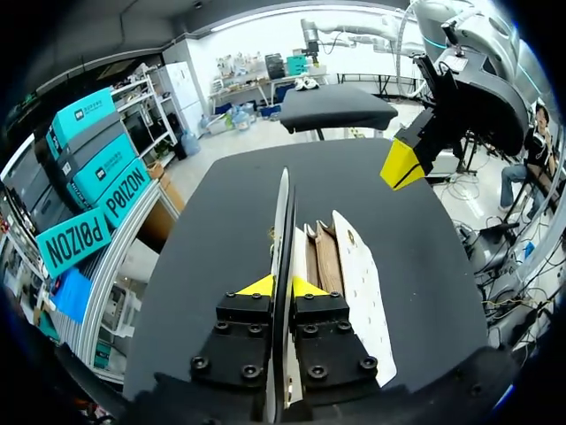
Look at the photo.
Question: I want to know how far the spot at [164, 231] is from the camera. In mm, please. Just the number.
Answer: 1016

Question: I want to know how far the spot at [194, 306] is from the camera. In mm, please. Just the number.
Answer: 293

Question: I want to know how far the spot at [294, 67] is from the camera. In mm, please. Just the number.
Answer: 3489

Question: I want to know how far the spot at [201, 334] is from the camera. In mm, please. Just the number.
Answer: 251

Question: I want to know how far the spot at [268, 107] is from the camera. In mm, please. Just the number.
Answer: 3815

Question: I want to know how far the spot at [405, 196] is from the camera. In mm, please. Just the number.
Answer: 382

